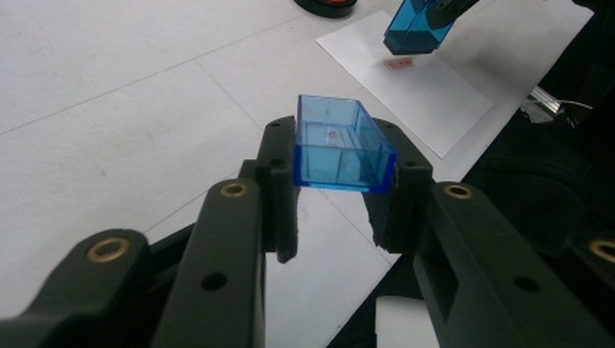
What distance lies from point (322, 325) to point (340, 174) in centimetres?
11.0

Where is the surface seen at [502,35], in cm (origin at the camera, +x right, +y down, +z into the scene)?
(23.2, -16.5, 37.2)

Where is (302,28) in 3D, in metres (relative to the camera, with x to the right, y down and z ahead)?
(-0.005, -0.131, 0.281)

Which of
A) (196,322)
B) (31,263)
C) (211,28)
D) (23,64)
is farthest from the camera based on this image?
(211,28)

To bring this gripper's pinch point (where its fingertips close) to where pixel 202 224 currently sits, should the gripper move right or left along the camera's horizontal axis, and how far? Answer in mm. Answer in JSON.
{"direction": "left", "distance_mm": 27}

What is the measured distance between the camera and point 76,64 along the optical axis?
0.664ft

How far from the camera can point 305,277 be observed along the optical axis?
0.18 meters

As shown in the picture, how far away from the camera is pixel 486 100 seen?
30.4 centimetres

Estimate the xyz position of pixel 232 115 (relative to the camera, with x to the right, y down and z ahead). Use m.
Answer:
(-0.051, -0.041, 0.216)

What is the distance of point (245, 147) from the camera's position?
207 millimetres

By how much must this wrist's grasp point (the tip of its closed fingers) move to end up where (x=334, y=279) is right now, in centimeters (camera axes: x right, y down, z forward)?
(1.1, 6.5, 7.3)

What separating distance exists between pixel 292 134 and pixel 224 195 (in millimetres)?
37

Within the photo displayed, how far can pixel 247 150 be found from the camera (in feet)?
0.68

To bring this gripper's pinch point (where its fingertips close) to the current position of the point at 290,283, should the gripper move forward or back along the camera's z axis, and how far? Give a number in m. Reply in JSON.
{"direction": "forward", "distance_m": 0.065}

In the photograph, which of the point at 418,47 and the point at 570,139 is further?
the point at 570,139

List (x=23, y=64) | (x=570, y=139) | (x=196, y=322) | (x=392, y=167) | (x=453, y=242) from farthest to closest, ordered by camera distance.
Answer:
1. (x=570, y=139)
2. (x=23, y=64)
3. (x=392, y=167)
4. (x=453, y=242)
5. (x=196, y=322)

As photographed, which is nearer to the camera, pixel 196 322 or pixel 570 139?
pixel 196 322

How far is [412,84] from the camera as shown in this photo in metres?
0.28

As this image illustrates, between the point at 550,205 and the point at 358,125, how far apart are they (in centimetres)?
21.9

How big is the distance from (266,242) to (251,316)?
4.2cm

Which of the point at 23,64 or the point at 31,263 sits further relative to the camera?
the point at 23,64

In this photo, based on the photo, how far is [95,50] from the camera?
0.21 m

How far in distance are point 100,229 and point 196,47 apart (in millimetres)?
148

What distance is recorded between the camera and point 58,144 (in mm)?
175

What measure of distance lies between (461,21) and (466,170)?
0.22 m

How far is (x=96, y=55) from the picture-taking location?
0.21m

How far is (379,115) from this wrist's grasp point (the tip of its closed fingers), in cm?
16.2
